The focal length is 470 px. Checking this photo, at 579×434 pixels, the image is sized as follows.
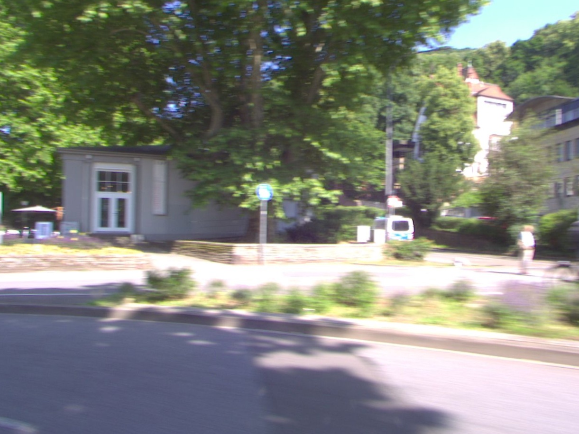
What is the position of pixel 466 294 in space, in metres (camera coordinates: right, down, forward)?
(3.29, 1.38, 8.35)

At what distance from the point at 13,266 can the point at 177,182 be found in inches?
543

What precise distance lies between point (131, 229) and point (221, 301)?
21288 mm

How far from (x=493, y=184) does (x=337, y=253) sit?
15.0 metres

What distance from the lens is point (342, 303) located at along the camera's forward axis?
8.13 metres

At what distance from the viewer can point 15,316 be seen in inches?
322

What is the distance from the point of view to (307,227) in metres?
25.5

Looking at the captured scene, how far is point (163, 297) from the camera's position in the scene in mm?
8884

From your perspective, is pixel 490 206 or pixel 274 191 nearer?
pixel 274 191

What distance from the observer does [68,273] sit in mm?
14528

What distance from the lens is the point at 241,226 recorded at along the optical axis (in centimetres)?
2960

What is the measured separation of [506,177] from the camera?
29366mm

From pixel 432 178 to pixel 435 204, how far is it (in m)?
3.12

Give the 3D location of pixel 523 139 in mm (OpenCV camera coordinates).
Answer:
(15226, -4913, 29183)

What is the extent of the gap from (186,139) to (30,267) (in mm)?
13336

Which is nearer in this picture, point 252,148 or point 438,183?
point 252,148

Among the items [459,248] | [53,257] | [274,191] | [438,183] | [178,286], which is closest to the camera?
[178,286]

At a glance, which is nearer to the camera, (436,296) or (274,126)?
(436,296)

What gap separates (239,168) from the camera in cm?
2194

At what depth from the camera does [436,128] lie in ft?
228

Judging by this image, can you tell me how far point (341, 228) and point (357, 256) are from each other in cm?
637

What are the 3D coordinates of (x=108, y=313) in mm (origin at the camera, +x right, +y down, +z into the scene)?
(-2976, 1548, 8020)

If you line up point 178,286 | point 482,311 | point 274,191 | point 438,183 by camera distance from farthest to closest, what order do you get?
1. point 438,183
2. point 274,191
3. point 178,286
4. point 482,311
